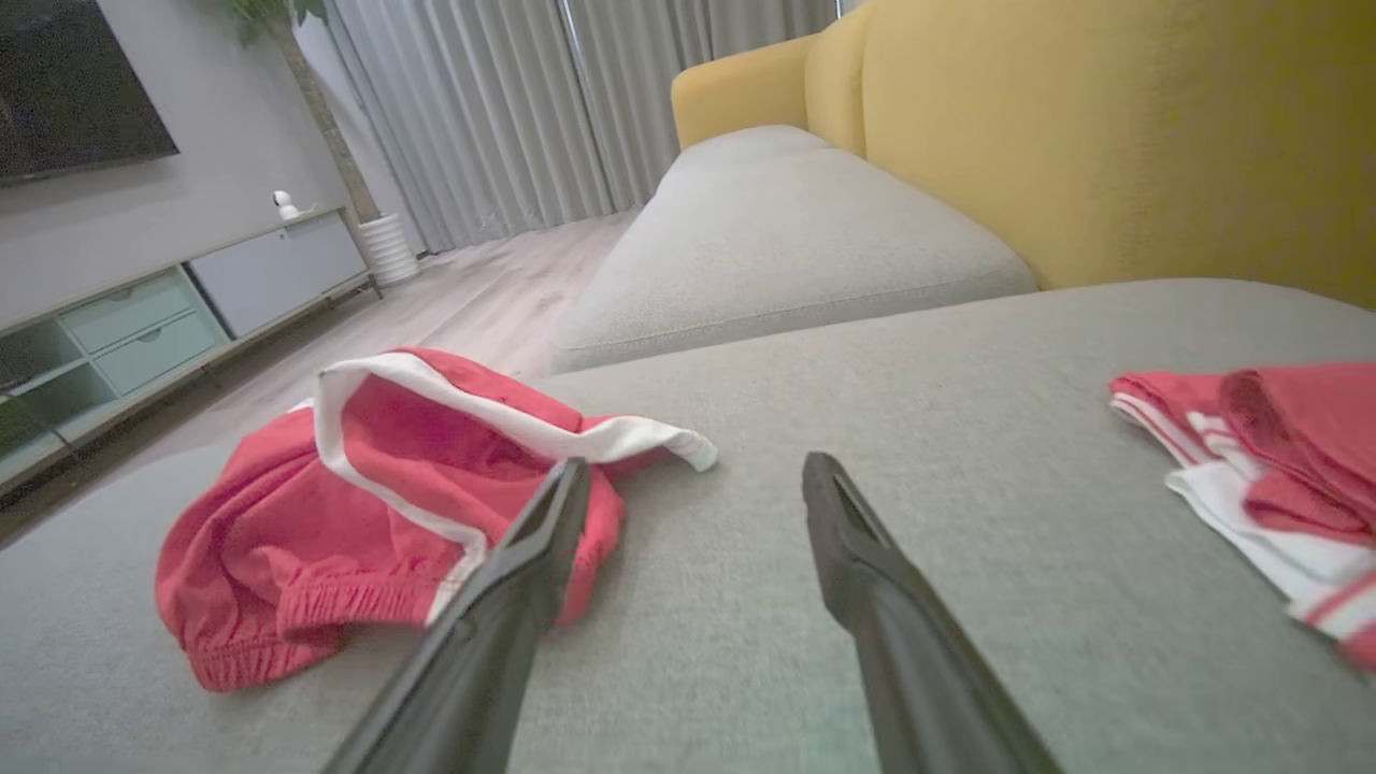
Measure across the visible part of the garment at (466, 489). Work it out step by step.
Physical span ≈ 23.6 cm
Opposite edges: (161, 552), (705, 440)
Span in pixels = √((705 - 161)² + (552 - 440)²) = 555 px
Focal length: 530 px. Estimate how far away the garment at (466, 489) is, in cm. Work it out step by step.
Distance = focal length · physical span / span in pixels = 530 · 23.6 / 555 = 22.5 cm
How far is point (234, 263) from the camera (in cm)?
202.4
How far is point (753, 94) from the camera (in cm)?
239.3
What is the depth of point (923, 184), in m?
0.913
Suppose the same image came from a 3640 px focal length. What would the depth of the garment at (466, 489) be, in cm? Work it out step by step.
Distance = focal length · physical span / span in pixels = 3640 · 23.6 / 555 = 154.8 cm
